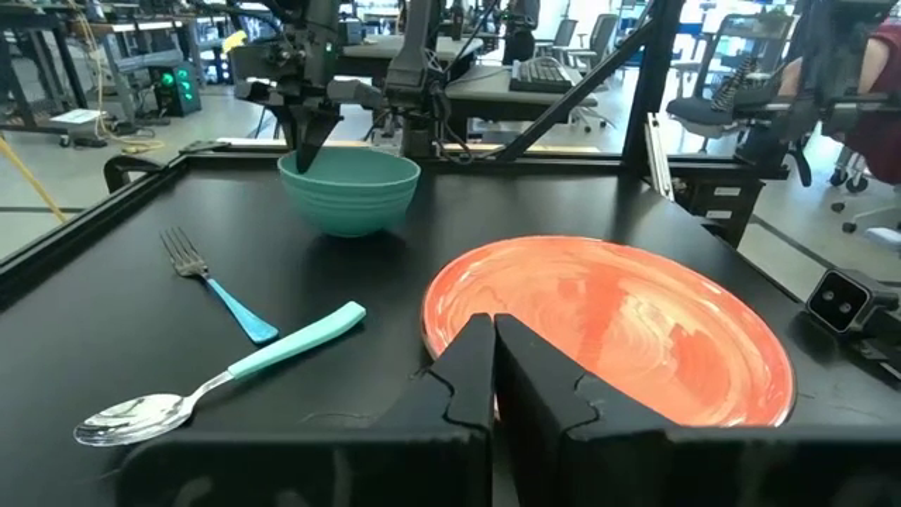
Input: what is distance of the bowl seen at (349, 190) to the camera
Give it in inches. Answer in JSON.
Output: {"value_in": 17.2}
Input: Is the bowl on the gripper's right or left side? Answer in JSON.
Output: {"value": "left"}
